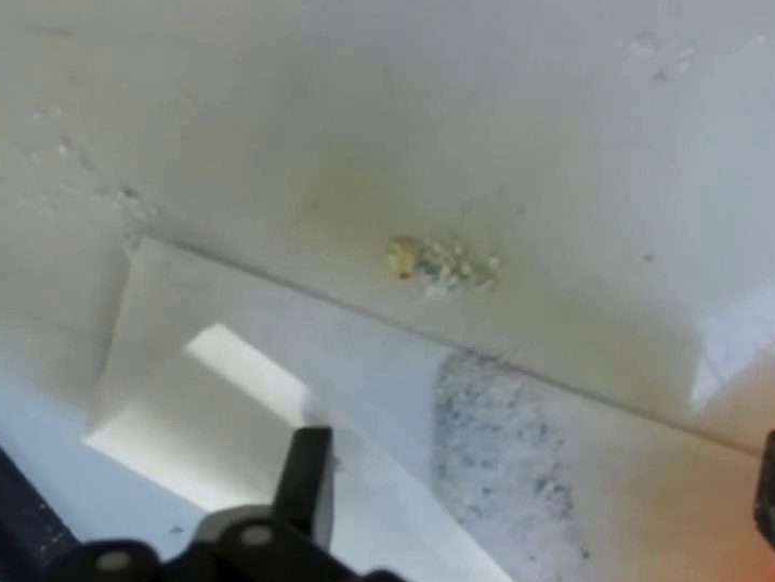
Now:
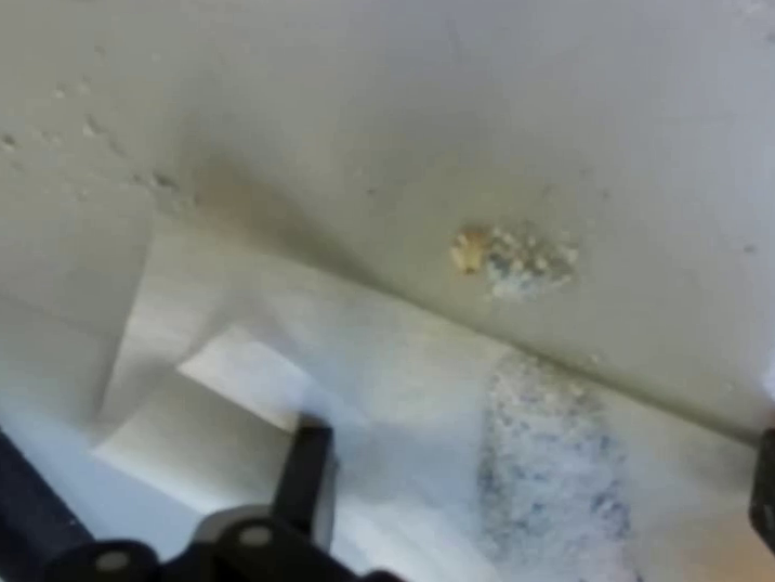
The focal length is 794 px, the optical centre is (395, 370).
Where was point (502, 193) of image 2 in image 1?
[432, 207]
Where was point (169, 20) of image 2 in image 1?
[136, 52]
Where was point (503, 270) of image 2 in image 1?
[434, 275]
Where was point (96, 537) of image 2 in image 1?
[69, 522]
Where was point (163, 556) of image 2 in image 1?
on the gripper
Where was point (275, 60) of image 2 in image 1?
[230, 89]
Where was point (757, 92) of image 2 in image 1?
[650, 122]
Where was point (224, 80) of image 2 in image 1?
[185, 106]
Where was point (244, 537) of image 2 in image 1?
on the gripper
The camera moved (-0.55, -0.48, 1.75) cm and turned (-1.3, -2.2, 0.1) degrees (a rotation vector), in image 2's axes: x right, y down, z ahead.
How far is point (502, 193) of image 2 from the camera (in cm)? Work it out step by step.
In image 1: (432, 207)
Lens distortion: small
Without the rotation = (432, 207) rotated by (1.3, 2.2, -0.1) degrees = (463, 188)
Parallax in x = 463 − 502 = -39 px
Pixels from centre = 463 − 395 = 68 px
Depth = (focal length × move right − pixels from centre × move ahead) / parallax = (794 × (-0.55) − 68 × 1.75) / (-39) = (-436.7 − 119) / (-39) = -555.7 / (-39) = 14.2 cm
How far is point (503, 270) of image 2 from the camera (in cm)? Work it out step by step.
In image 1: (434, 275)
Lens distortion: small
Without the rotation = (434, 275) rotated by (1.3, 2.2, -0.1) degrees = (465, 256)
Parallax in x = 465 − 503 = -38 px
Pixels from centre = 465 − 395 = 70 px
Depth = (focal length × move right − pixels from centre × move ahead) / parallax = (794 × (-0.55) − 70 × 1.75) / (-38) = (-436.7 − 122.5) / (-38) = -559.2 / (-38) = 14.7 cm
